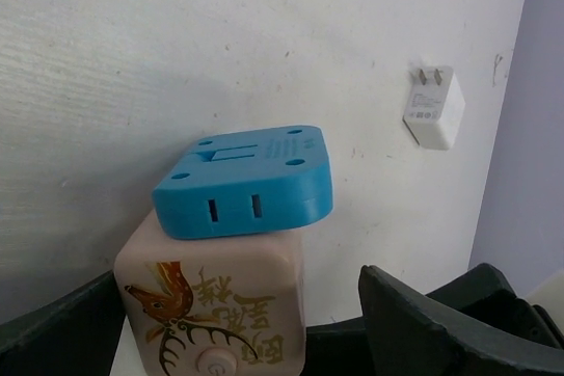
Question: From the camera's view, does the gripper sit left or right of the plug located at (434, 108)?
Answer: left

Question: Could you work out how the beige socket cube located at (213, 305) must move to reach the blue adapter located at (259, 181), in terms of the camera's left/right, up/down and forward/back?
Answer: 0.014 m right, 0.036 m up and 0.009 m back

Question: Which way, closer to the camera or farther from it, must the plug be carried to arrive at the blue adapter?
Answer: closer

Question: The blue adapter is the goal: which vertical direction on screen gets the plug there?
Answer: down

